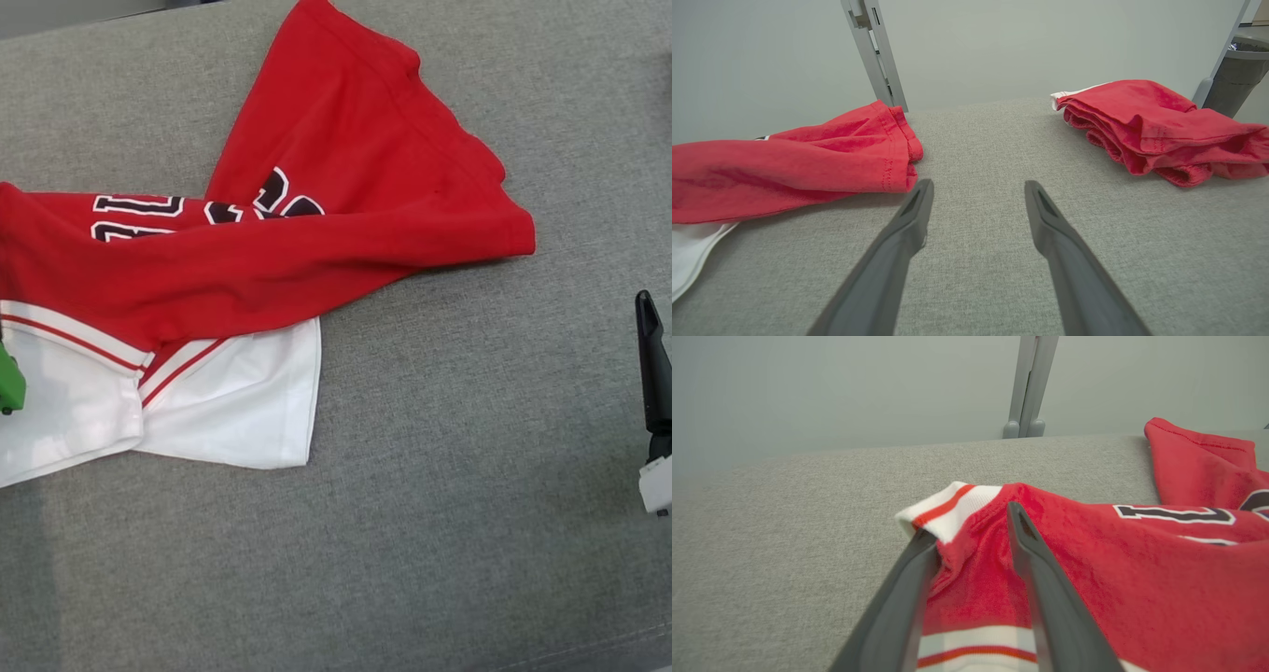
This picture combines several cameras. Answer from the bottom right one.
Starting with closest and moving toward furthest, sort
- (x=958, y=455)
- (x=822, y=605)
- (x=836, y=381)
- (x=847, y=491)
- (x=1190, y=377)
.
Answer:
(x=822, y=605)
(x=847, y=491)
(x=958, y=455)
(x=836, y=381)
(x=1190, y=377)

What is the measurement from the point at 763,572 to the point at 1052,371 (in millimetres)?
558

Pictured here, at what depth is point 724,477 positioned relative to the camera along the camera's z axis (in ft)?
0.691

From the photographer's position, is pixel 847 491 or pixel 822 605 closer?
pixel 822 605

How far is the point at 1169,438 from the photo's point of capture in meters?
0.248

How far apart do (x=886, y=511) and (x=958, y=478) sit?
0.068 meters

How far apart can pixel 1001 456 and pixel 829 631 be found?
198 millimetres

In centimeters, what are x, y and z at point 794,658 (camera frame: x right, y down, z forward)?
(-8.9, 8.2, 10.7)

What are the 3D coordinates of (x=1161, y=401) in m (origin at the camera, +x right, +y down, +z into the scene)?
(0.503, -0.249, 0.580)

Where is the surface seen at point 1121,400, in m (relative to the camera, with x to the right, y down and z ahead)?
(0.375, -0.238, 0.558)

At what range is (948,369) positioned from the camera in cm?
43.9

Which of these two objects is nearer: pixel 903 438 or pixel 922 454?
pixel 922 454

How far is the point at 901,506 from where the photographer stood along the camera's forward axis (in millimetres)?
179

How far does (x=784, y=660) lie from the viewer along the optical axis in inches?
4.17

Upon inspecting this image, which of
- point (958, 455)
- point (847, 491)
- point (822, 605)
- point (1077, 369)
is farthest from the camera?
point (1077, 369)

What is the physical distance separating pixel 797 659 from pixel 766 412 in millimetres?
521

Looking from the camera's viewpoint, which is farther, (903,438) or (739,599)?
(903,438)

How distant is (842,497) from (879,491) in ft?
0.098

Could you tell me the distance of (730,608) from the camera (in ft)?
0.401

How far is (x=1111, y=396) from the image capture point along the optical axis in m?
0.548

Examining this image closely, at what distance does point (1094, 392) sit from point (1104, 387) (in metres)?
0.023

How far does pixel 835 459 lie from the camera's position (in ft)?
0.777

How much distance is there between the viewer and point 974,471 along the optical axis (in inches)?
8.50
